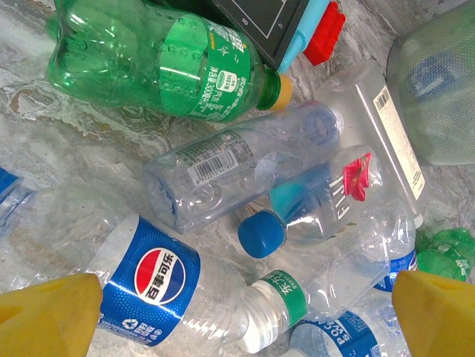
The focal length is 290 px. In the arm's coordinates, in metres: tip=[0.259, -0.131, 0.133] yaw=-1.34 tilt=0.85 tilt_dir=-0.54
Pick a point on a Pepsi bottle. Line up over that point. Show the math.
Pepsi bottle: at (148, 275)
Spot straight below the gripper: (164, 263)
Error right in the picture ≈ -0.008 m
Error up in the picture ≈ -0.005 m
Picture right, in the arm's axes = (cos(yaw), sin(yaw)) = (cos(-1.34), sin(-1.34)) = (0.229, -0.973)
Picture up, in the arm's axes = (-sin(yaw), cos(yaw)) = (0.973, 0.229)
Move = error right * picture right + error up * picture up = -0.008 * (0.229, -0.973) + (-0.005) * (0.973, 0.229) = (-0.007, 0.007) m
New position = tip + move = (0.259, -0.131) + (-0.007, 0.007) = (0.252, -0.124) m
Distance to move = sqrt((-0.007)^2 + 0.007^2) = 0.010 m
Lined up already (within 0.02 m)? 0.010 < 0.02, so yes
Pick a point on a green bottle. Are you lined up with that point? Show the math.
Green bottle: at (156, 63)
Spot straight below the gripper: (164, 263)
Error right in the picture ≈ -0.011 m
Error up in the picture ≈ 0.098 m
Picture right, in the arm's axes = (cos(yaw), sin(yaw)) = (cos(-1.34), sin(-1.34)) = (0.229, -0.973)
Picture up, in the arm's axes = (-sin(yaw), cos(yaw)) = (0.973, 0.229)
Move = error right * picture right + error up * picture up = -0.011 * (0.229, -0.973) + 0.098 * (0.973, 0.229) = (0.093, 0.033) m
New position = tip + move = (0.259, -0.131) + (0.093, 0.033) = (0.352, -0.098) m
Distance to move = sqrt(0.093^2 + 0.033^2) = 0.099 m
Lined up (within 0.02 m)? 0.099 >= 0.02, so no
